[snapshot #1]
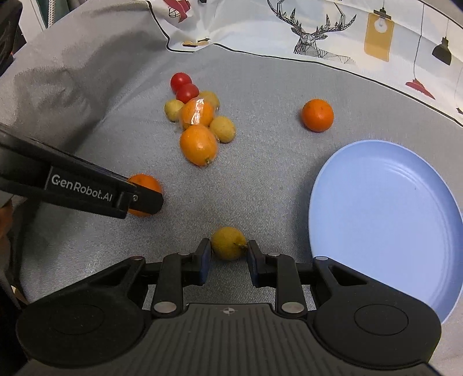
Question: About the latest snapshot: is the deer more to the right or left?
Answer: Right.

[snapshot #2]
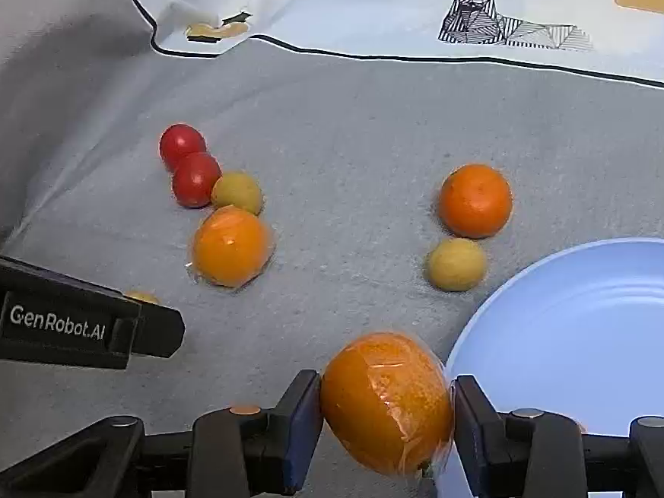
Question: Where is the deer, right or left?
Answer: Right.

